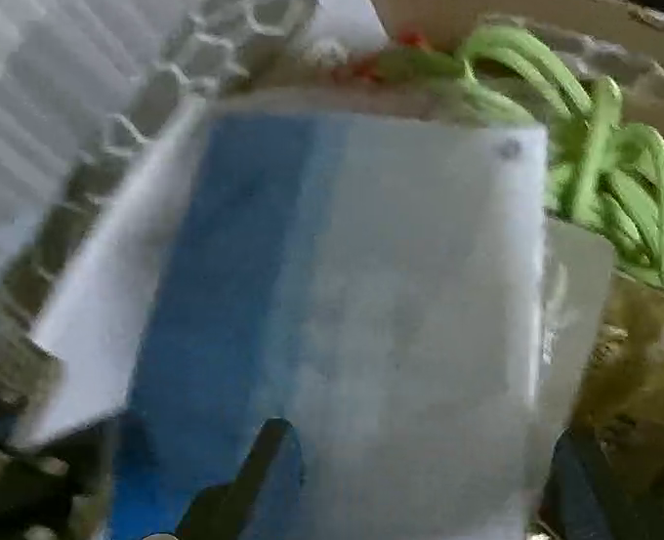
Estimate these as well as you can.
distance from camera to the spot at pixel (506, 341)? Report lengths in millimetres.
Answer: Estimated at 129 millimetres.
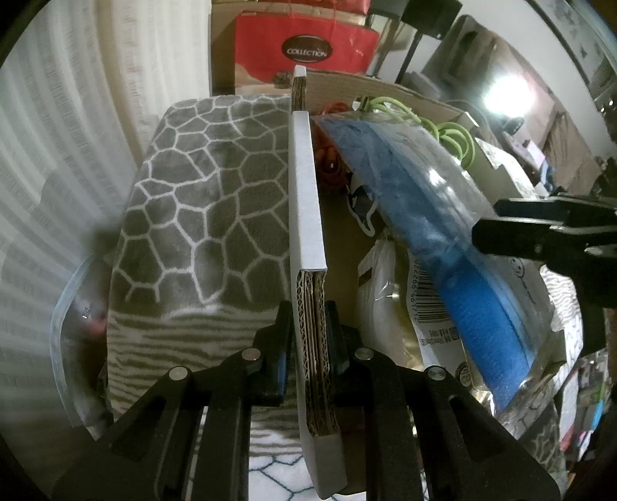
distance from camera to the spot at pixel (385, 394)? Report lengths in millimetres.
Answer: Estimated at 57 millimetres.
